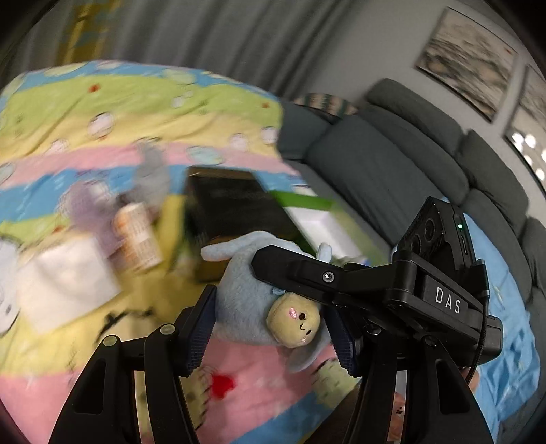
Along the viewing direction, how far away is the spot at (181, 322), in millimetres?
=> 81 mm
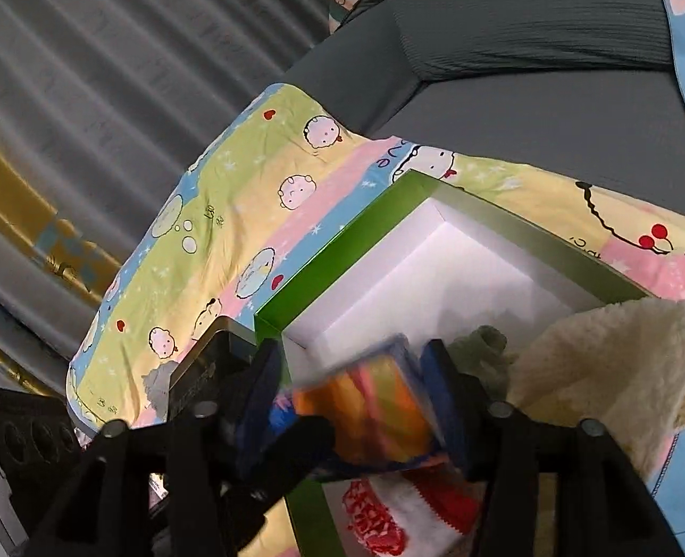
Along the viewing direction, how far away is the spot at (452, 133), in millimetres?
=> 422 mm
